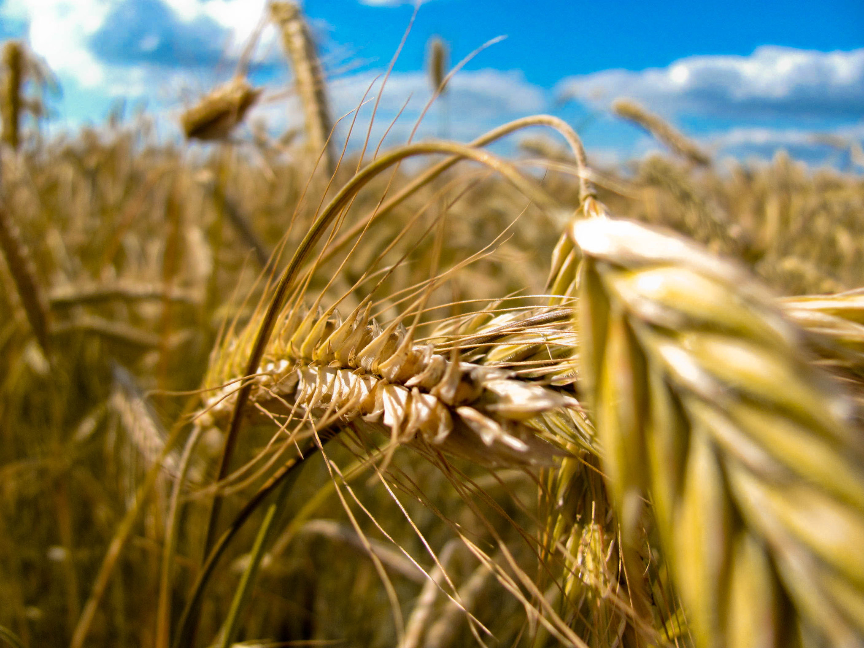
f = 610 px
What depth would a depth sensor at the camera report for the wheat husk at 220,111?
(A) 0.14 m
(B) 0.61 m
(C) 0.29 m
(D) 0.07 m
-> (C) 0.29 m
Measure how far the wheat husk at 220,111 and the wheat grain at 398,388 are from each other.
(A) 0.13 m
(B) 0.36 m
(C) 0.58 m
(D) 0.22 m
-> (D) 0.22 m
